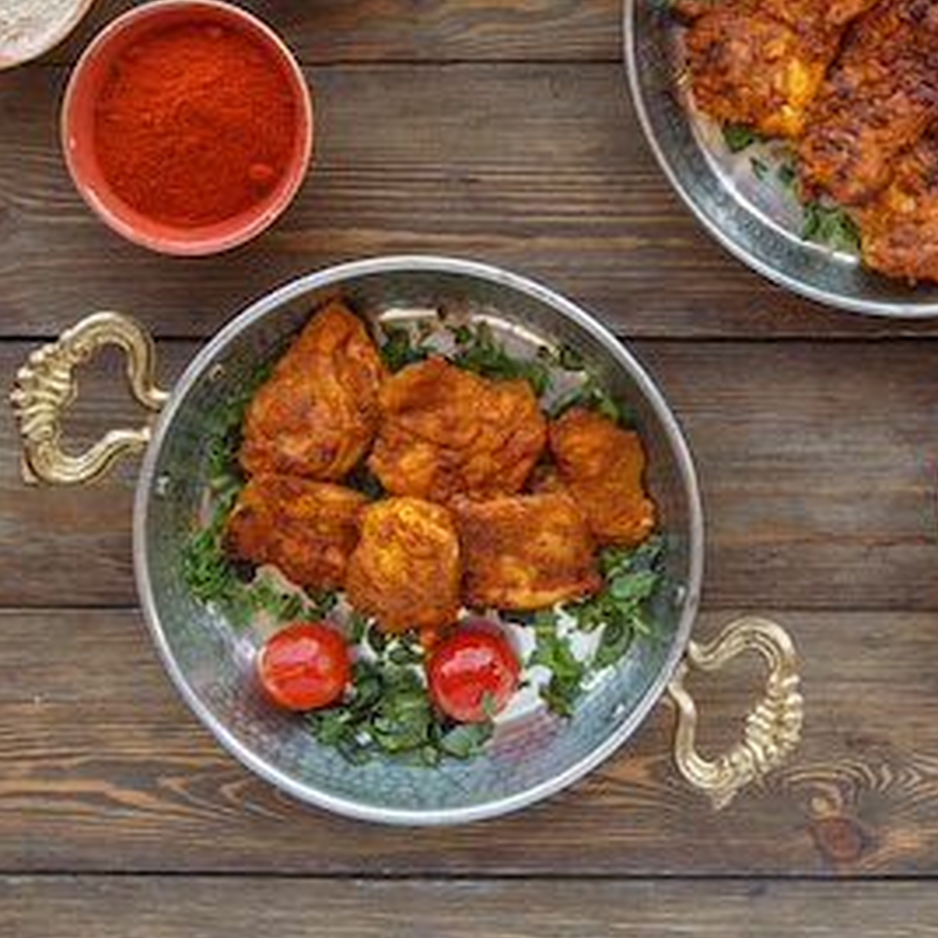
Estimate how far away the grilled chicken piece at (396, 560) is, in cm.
85.6
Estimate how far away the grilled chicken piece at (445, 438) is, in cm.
87.1
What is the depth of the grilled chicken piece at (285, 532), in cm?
86.7
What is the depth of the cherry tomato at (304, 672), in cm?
87.2
